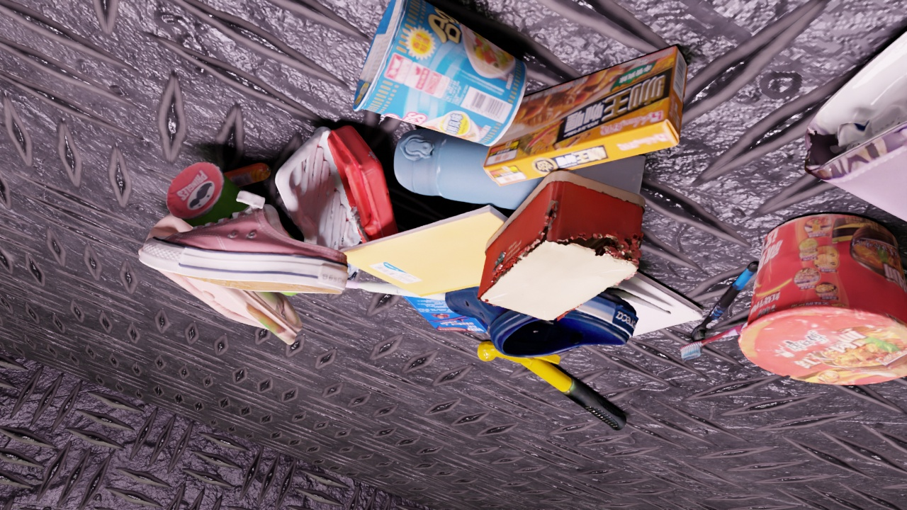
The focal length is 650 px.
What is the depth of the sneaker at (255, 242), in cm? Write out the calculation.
Opposite edges: (146, 239), (345, 288)
Actual span across the line of sight ≈ 21.1 cm
Span in pixels = √((345 - 146)² + (288 - 239)²) = 205 px
Distance = focal length · actual span / span in pixels = 650 · 21.1 / 205 = 66.9 cm
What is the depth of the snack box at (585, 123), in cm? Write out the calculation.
Opposite edges: (486, 158), (684, 92)
Actual span across the line of sight ≈ 16.0 cm
Span in pixels = √((684 - 486)² + (158 - 92)²) = 209 px
Distance = focal length · actual span / span in pixels = 650 · 16.0 / 209 = 49.8 cm
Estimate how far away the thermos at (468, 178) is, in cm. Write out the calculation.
Opposite edges: (393, 160), (640, 191)
Actual span across the line of sight ≈ 22.3 cm
Span in pixels = √((640 - 393)² + (191 - 160)²) = 249 px
Distance = focal length · actual span / span in pixels = 650 · 22.3 / 249 = 58.2 cm
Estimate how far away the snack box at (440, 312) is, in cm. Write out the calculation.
Opposite edges: (404, 297), (485, 332)
Actual span across the line of sight ≈ 12.0 cm
Span in pixels = √((485 - 404)² + (332 - 297)²) = 88 px
Distance = focal length · actual span / span in pixels = 650 · 12.0 / 88 = 88.6 cm
